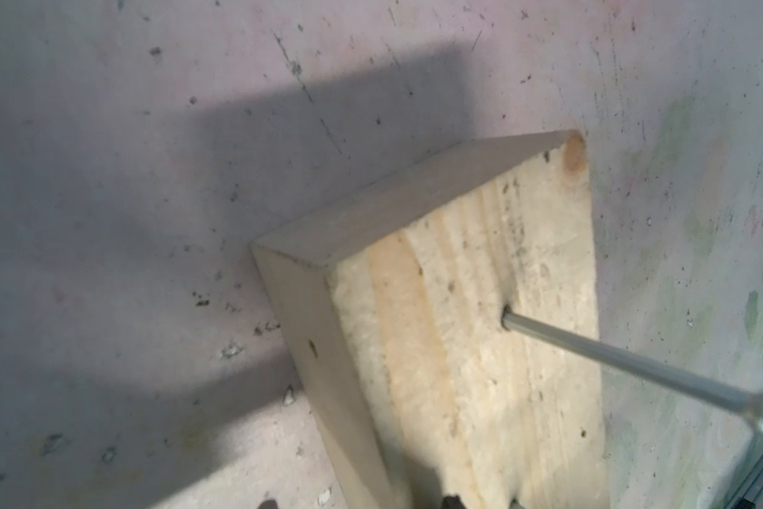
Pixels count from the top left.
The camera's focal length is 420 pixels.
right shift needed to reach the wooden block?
Yep
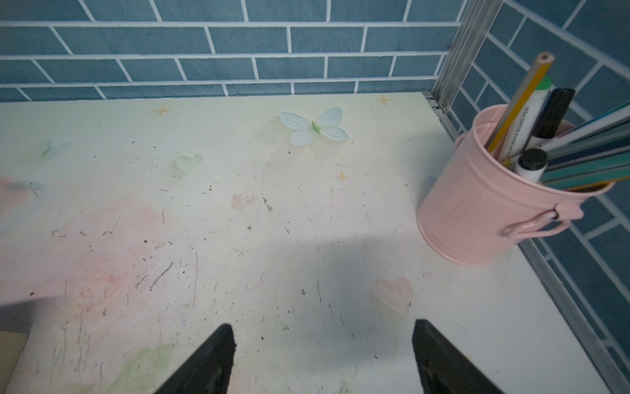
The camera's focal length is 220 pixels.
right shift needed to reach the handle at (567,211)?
Yep
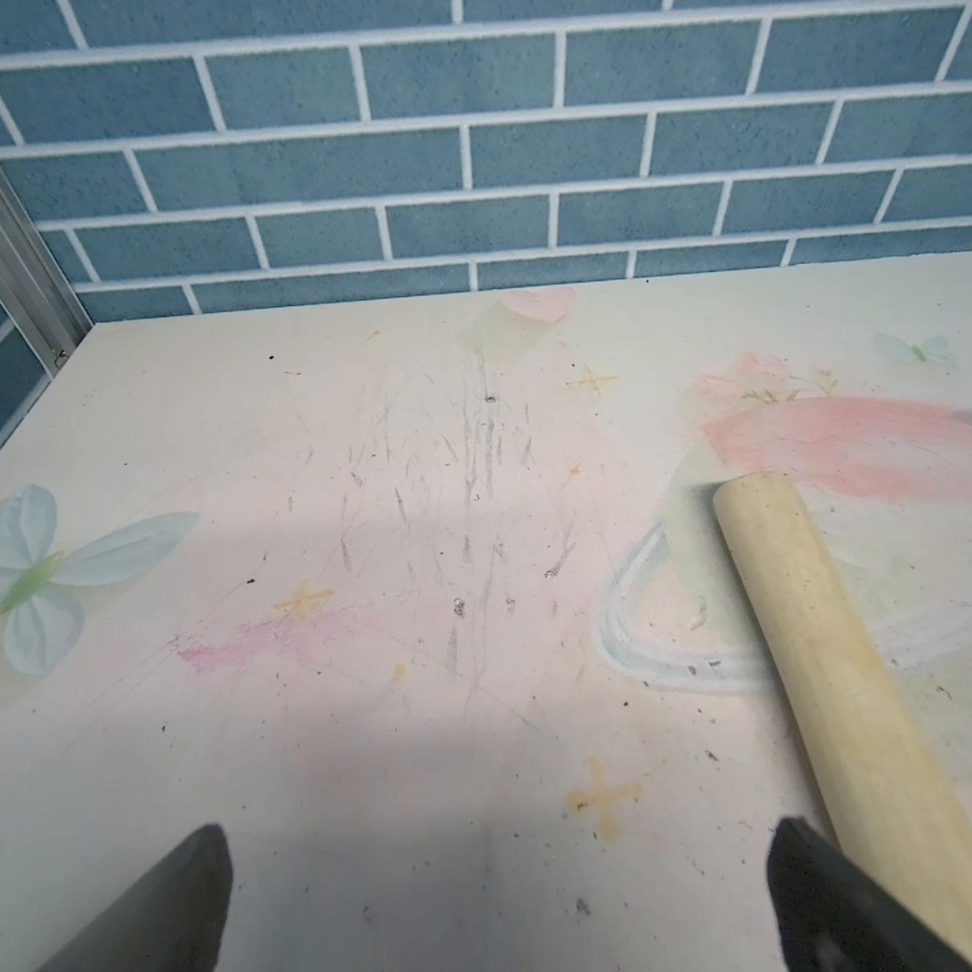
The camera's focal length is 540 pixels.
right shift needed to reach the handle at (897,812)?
Yep
